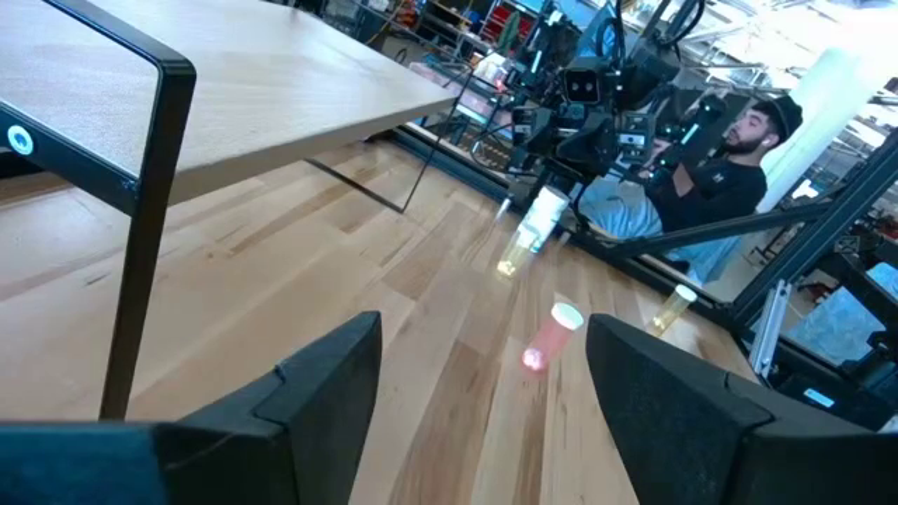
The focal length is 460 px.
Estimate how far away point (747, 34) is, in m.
3.031
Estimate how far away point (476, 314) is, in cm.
42.8
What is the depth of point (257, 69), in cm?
23.9
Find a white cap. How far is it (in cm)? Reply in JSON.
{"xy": [566, 314], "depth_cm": 37.3}
